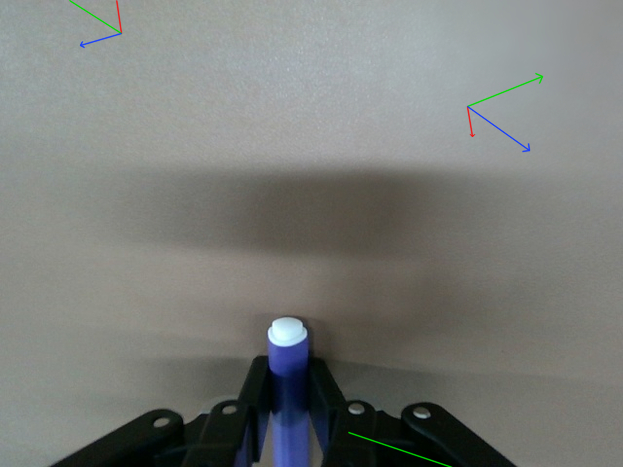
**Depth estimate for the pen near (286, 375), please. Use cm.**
The pen near (286, 375) lies at roughly 14.3 cm from the camera.

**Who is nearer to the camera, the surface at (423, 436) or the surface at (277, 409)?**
From the camera's viewpoint, the closer of the surface at (423, 436) and the surface at (277, 409) is the surface at (423, 436).

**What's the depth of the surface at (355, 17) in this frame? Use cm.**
The camera sees the surface at (355, 17) at a depth of 11.6 cm.

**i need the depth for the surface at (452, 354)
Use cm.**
Relative to the camera, the surface at (452, 354) sits at a depth of 14.6 cm.

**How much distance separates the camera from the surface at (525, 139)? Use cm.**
The distance from the camera to the surface at (525, 139) comes out to 12.1 cm.

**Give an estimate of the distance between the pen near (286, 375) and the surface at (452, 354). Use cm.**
The vector from the pen near (286, 375) to the surface at (452, 354) has a length of 6.4 cm.

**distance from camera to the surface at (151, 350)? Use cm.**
Seen from the camera, the surface at (151, 350) lies at a depth of 15.9 cm.

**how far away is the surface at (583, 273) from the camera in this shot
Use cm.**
The surface at (583, 273) appears at a camera distance of 13.2 cm.

